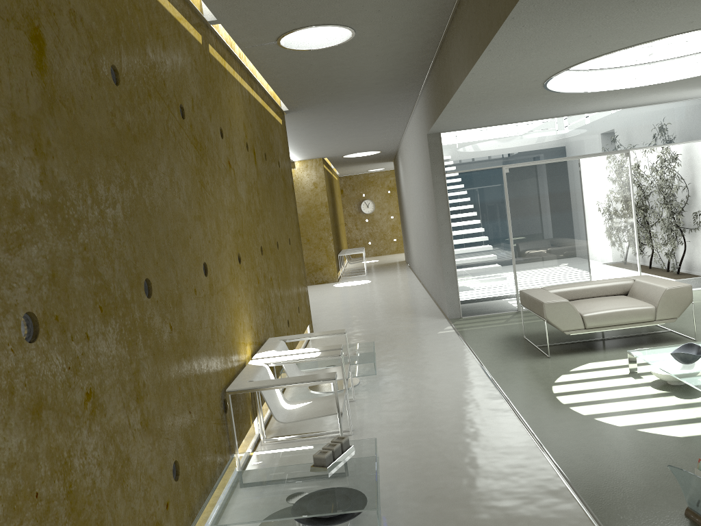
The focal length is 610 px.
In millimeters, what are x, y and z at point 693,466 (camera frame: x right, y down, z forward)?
(1972, 1166, 3487)

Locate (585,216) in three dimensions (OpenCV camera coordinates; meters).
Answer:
(3.36, -0.66, 8.68)

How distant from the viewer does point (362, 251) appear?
55.8 ft

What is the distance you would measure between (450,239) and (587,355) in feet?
10.4

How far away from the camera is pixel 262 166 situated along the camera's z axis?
6.52 m

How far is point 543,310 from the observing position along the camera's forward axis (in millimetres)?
6122

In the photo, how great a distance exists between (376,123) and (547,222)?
391 centimetres

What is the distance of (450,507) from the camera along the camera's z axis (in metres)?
3.37

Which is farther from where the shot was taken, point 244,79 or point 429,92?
point 429,92

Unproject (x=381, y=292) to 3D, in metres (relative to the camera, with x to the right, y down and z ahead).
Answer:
(0.66, 0.63, 12.83)

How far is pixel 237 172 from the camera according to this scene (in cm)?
523

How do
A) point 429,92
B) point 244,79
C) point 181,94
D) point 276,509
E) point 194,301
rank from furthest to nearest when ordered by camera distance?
1. point 429,92
2. point 244,79
3. point 181,94
4. point 194,301
5. point 276,509

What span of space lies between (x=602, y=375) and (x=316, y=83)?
4.52 m

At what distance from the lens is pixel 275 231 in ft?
22.4

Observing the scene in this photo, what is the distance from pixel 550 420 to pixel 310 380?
186 centimetres

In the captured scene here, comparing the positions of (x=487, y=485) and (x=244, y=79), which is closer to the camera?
(x=487, y=485)

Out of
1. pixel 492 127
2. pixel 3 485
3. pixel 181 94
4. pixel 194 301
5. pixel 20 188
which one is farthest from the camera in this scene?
pixel 492 127

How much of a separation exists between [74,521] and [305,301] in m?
6.76

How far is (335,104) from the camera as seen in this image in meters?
8.76

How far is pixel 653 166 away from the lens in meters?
10.3

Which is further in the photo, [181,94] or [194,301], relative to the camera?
[181,94]

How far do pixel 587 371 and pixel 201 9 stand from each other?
4495 mm

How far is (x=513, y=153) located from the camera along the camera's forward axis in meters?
8.68
